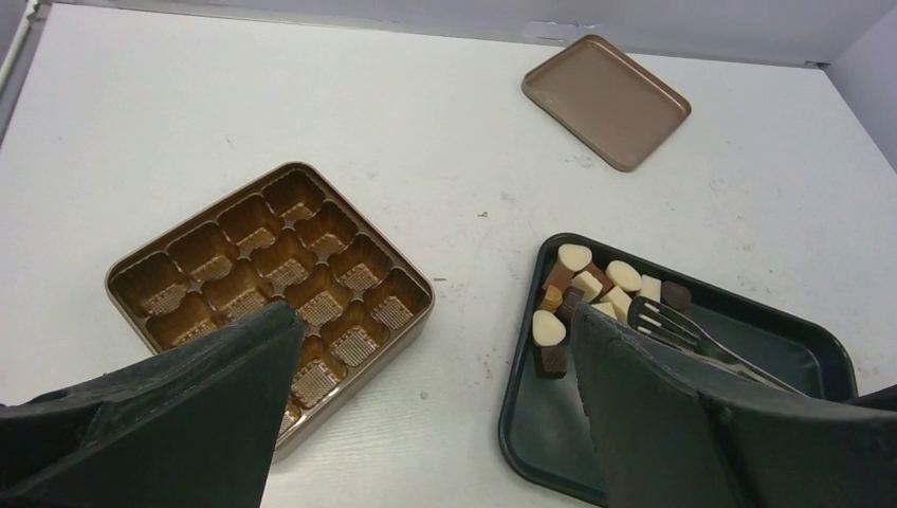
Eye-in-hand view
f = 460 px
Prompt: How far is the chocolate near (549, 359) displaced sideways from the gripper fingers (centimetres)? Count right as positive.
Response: +9.6

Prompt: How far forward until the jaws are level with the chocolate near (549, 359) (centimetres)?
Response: 10.9

